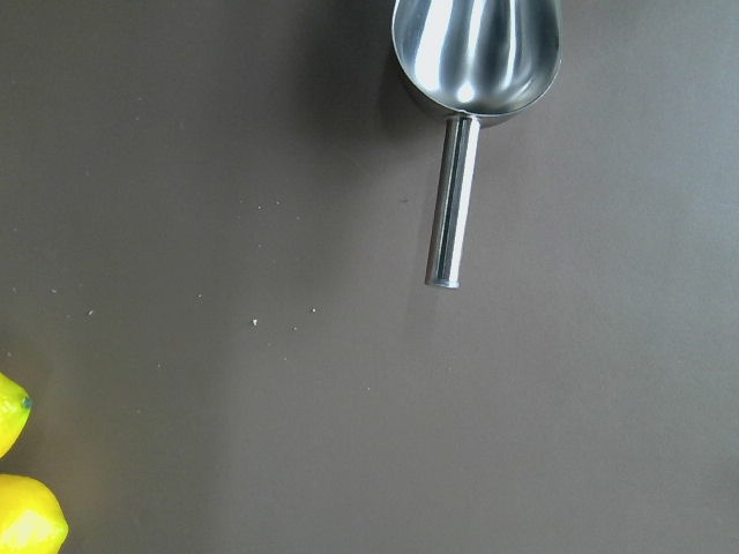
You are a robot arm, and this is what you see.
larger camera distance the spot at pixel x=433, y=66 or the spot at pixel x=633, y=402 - The spot at pixel x=633, y=402
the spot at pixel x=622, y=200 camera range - 35 centimeters
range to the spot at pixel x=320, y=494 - 34 centimeters
